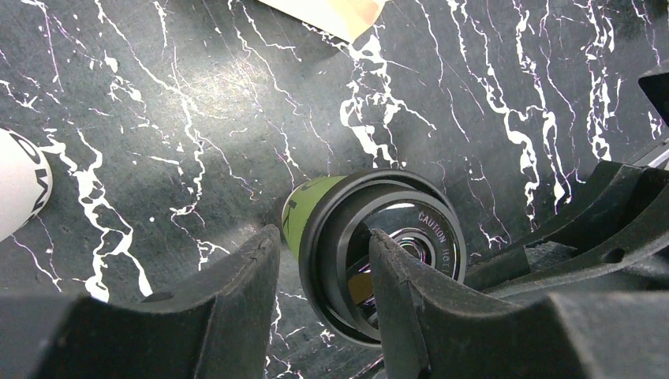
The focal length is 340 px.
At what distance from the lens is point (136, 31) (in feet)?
0.699

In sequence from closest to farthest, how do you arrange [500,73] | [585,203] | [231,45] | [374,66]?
[585,203]
[231,45]
[374,66]
[500,73]

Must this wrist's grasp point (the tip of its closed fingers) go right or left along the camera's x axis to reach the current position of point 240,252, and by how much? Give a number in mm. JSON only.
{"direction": "left", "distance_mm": 26}

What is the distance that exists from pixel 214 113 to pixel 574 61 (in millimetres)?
360

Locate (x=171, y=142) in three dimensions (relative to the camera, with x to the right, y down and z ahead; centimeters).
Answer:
(-10.5, -3.4, 22.8)

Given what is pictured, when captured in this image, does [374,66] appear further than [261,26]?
Yes

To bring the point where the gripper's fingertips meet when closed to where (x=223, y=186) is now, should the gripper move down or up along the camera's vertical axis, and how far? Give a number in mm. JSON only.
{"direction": "up", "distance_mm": 22}

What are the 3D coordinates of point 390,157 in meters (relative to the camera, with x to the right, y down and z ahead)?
(0.052, -0.030, 0.287)

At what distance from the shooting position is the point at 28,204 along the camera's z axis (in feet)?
0.563

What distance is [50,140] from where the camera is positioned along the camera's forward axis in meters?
0.205

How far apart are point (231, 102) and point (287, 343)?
0.192m

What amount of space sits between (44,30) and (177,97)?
0.078 m

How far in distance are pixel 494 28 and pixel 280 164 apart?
0.764ft

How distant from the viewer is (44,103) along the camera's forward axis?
202mm

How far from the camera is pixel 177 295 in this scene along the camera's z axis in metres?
0.073

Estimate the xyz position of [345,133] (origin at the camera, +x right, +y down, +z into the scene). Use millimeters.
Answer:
(13, -47, 270)

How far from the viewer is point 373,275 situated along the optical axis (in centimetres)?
12.5

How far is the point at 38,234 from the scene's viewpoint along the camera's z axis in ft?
0.684

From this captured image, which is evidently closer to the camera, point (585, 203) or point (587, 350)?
point (587, 350)

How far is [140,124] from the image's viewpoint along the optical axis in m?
0.221

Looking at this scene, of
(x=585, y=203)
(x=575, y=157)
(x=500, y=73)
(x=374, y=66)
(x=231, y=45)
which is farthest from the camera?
(x=575, y=157)

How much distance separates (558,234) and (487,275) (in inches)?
1.68

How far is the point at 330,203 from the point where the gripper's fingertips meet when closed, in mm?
15

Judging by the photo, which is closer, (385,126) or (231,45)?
(231,45)

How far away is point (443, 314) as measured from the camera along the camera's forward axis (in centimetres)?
5.4

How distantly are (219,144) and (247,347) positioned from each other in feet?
0.579

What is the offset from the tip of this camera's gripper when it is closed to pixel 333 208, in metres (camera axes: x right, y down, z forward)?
(0.005, -0.010, 0.007)
